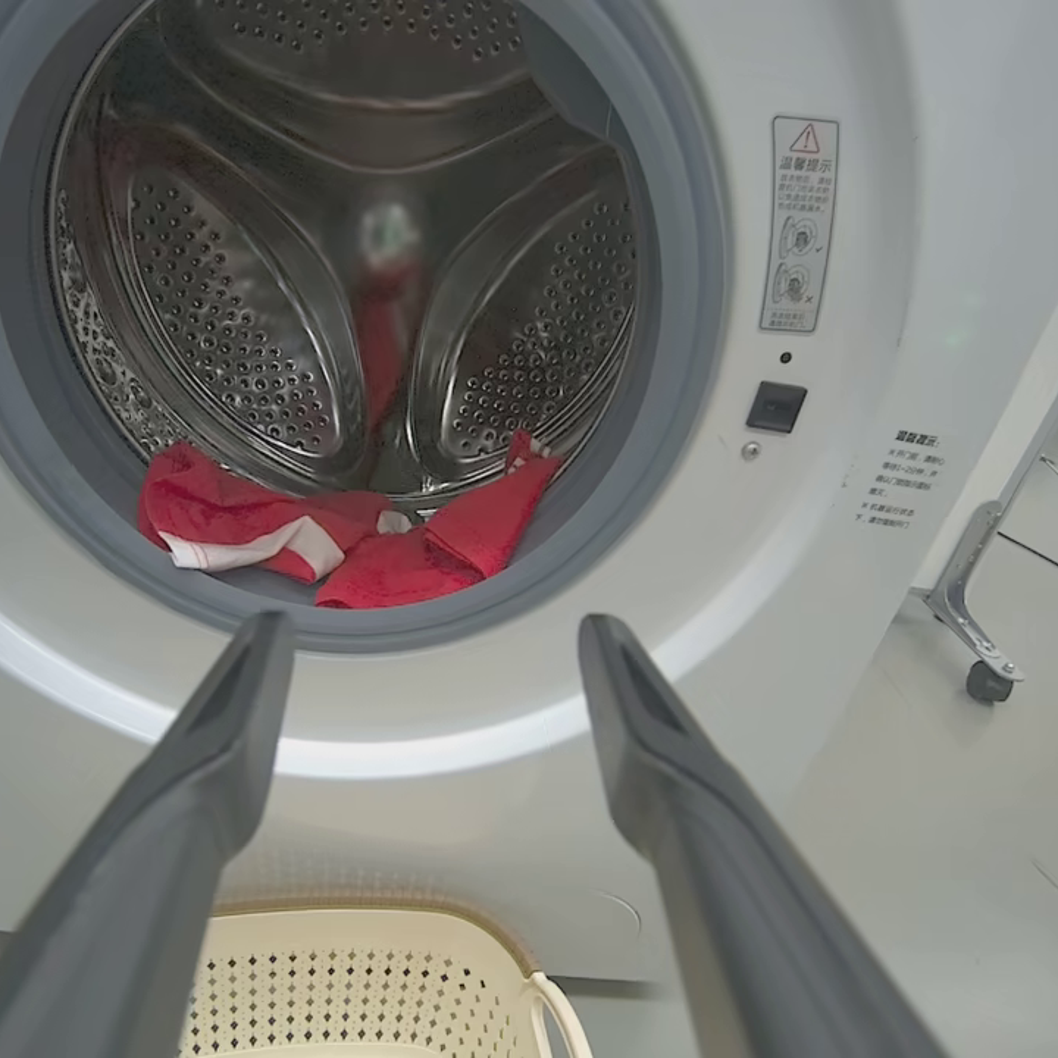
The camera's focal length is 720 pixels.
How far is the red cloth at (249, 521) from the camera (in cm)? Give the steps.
Physical size ≈ 10.8 cm
Edges: (141, 493), (350, 549)
Size in pixels = √((350 − 141)² + (549 − 493)²) = 216 px
Distance from the camera = focal length × physical size ÷ size in pixels = 720 × 10.8 ÷ 216 = 36.0 cm
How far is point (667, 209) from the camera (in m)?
0.27
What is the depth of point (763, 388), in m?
0.30
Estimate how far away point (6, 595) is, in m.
0.35
